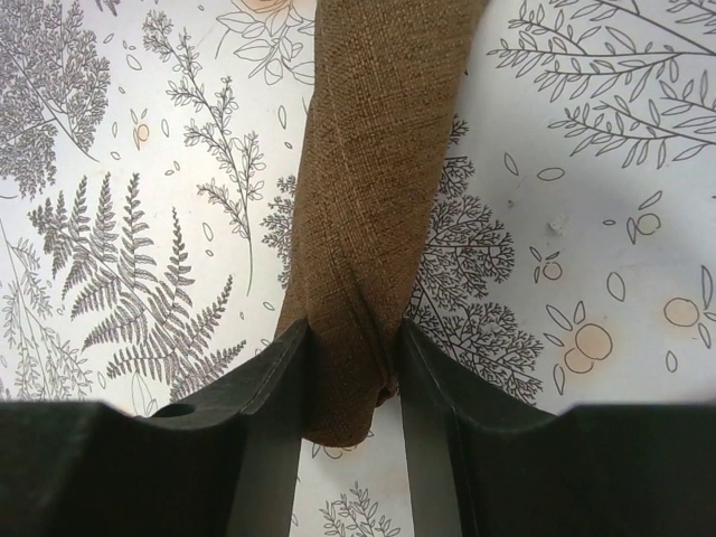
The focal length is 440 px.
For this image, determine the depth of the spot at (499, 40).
13.6cm.
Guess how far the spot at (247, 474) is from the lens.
6.4cm.
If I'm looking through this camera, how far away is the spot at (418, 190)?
12.9cm.
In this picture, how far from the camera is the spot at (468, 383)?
9.1cm.
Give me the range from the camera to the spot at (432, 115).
12.6cm.
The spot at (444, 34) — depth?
12.4cm.
